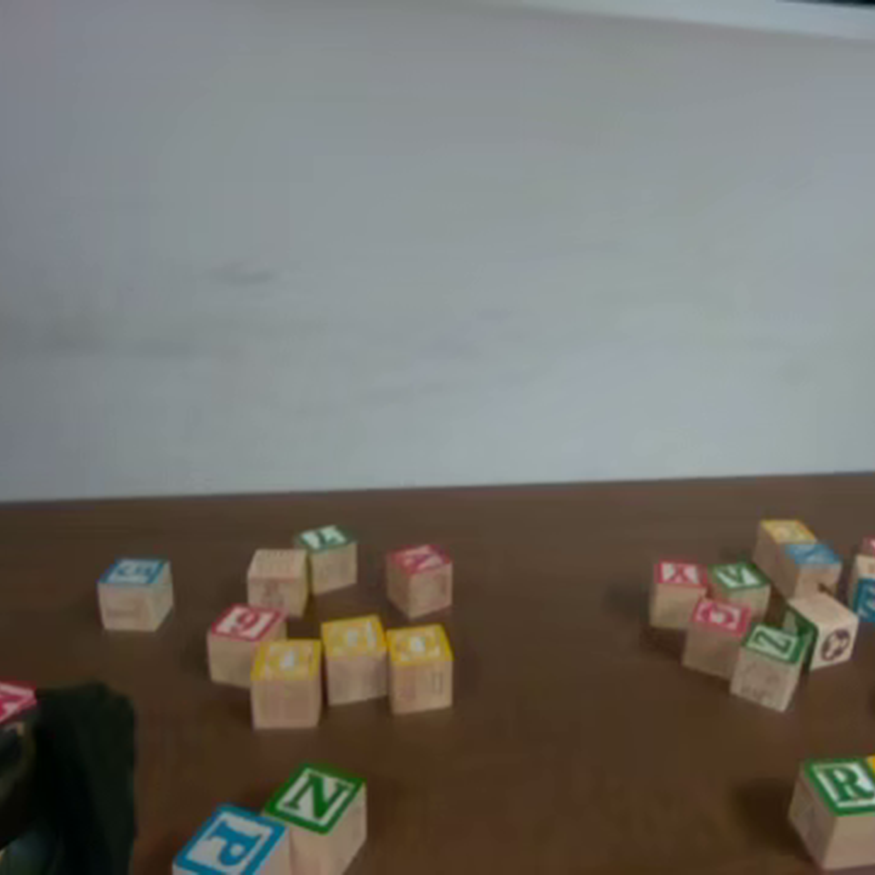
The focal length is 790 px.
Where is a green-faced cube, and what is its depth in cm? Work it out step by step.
Location: (319, 800)
Edge pixels: (275, 819), (365, 819)
Span in pixels = 365 − 275 = 90 px
Actual span ≈ 3.6 cm
Distance from the camera = focal length × actual span / span in pixels = 790 × 3.6 / 90 = 31.6 cm
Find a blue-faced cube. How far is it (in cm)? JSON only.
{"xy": [249, 830], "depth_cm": 29.3}
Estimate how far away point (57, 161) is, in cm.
51.2
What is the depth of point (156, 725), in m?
0.382
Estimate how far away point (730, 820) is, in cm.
35.1
